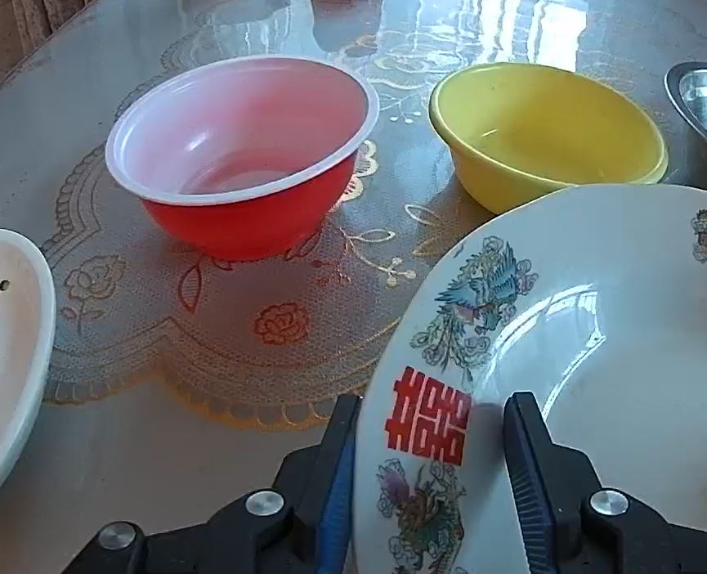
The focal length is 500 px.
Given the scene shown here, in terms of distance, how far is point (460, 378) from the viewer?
117 millimetres

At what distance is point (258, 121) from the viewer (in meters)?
0.235

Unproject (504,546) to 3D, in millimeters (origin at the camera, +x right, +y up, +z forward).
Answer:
(34, -62, 104)

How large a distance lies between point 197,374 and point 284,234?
0.204ft

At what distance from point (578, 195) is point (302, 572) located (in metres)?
0.129

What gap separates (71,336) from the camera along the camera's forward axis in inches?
7.43

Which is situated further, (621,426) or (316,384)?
(316,384)

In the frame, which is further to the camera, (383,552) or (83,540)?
(83,540)

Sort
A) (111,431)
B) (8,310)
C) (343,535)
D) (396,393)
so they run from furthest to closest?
(8,310) > (111,431) > (396,393) > (343,535)

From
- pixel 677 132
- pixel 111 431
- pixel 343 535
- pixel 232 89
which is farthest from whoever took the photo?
pixel 677 132

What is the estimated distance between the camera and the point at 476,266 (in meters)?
0.128

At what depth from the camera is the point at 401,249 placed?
0.212 m

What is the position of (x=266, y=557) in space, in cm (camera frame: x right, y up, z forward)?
(-1.5, -4.3, 7.2)

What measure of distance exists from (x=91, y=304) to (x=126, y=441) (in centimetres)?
6.9

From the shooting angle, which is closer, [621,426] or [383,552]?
[383,552]

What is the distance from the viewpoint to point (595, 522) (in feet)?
0.220

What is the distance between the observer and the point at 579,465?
8.4 centimetres

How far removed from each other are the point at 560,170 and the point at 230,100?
171mm

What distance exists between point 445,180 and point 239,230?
0.371 ft

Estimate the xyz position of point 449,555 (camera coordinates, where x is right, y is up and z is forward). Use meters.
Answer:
(0.019, -0.057, 0.095)

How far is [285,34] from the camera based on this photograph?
1.237ft

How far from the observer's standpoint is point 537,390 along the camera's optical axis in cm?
13.1

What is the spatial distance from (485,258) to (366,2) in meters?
0.401
